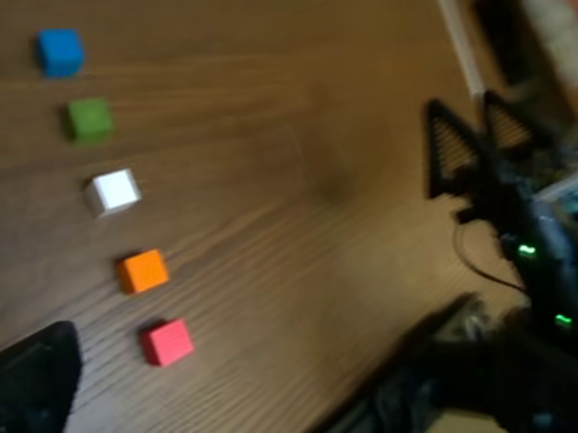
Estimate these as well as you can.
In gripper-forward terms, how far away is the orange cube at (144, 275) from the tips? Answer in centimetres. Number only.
19.1

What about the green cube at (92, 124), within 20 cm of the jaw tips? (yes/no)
No.

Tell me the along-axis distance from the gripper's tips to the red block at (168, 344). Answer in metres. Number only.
0.166

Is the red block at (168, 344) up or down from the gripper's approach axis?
down

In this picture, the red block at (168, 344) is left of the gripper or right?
left

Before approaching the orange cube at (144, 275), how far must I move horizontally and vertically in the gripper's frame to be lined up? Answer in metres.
left 0.116; down 0.133

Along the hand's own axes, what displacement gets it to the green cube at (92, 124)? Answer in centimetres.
left 16.8; down 3.8; forward 25.7

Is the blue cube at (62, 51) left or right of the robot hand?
left

